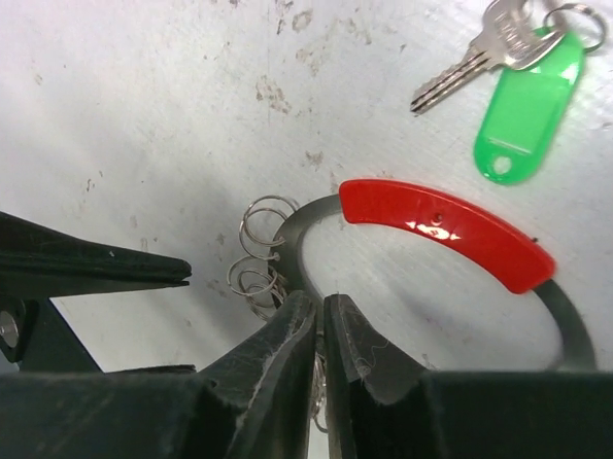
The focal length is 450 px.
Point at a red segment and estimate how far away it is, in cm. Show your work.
Pixel: (389, 203)
Endpoints: (342, 184), (552, 273)
Apparent size = √((552 − 342)² + (273 − 184)²) = 228 px
True size ≈ 8.1 cm
Distance = focal length × true size / apparent size = 450 × 8.1 / 228 = 16.0 cm
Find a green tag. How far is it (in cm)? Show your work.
Pixel: (535, 90)
Endpoints: (496, 181), (549, 54)
Apparent size = √((549 − 496)² + (181 − 54)²) = 138 px
True size ≈ 4.1 cm
Distance = focal length × true size / apparent size = 450 × 4.1 / 138 = 13.4 cm
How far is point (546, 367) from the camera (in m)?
0.150
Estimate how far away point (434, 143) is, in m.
0.159
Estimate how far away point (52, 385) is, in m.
0.034
